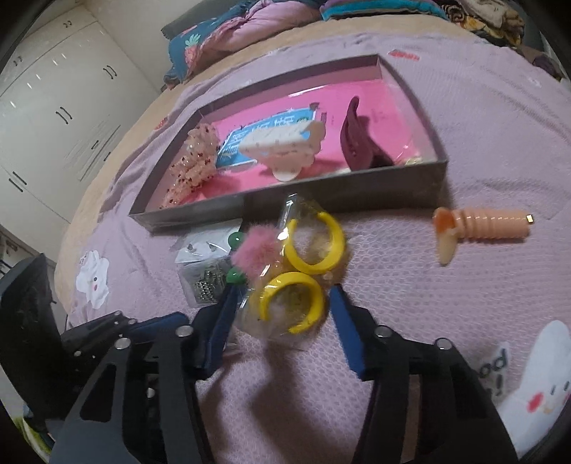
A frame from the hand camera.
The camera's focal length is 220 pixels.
please estimate depth for the surface at (459, 260)
Measure in mm. Digits only.

98

The surface at (102, 231) is how far from the camera? Measure in mm. Digits only.

345

What's the range from the camera to the surface at (189, 292)? Measure in mm. Digits only.

146

How much further from the lens than the surface at (342, 317) is the surface at (165, 95)? Measure in mm. Digits only.

1014

